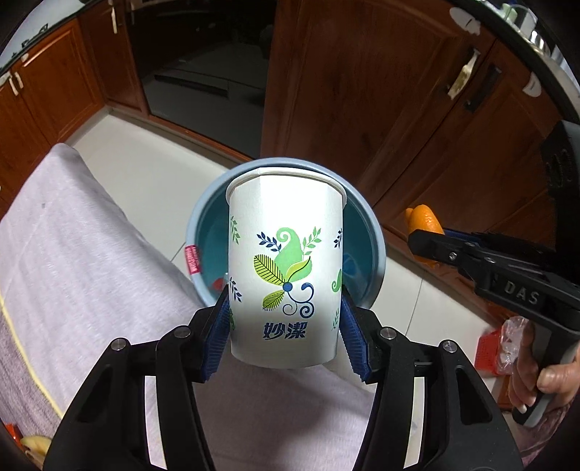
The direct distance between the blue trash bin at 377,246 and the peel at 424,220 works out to 12.6 cm.
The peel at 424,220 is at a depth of 14.3 cm.
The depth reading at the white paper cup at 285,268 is 8.1 cm.
